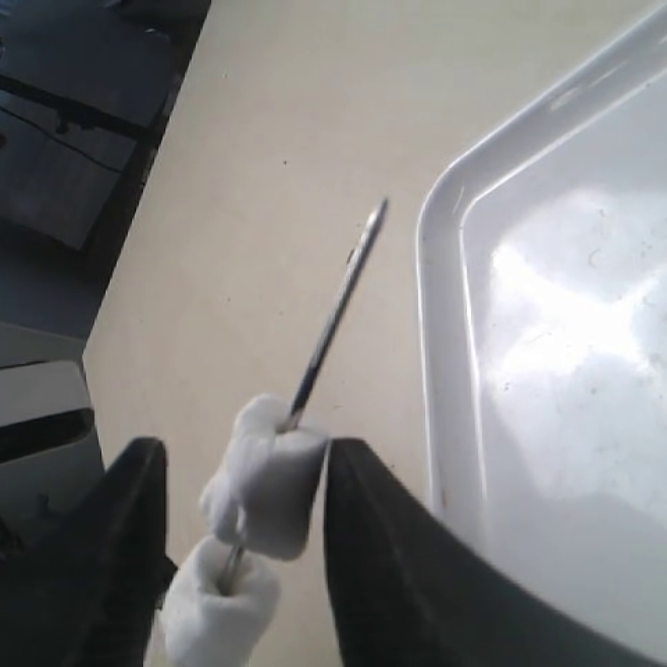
[INFO] the tray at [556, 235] lateral position vs fingertips (centimetres; use signs: + is right): 10.3
[INFO] forward distance from the fingertips along the gripper's pointing direction to the tray (centimetres): 11.8
[INFO] Vertical end effector aim correction toward the tray (wrist cam): up
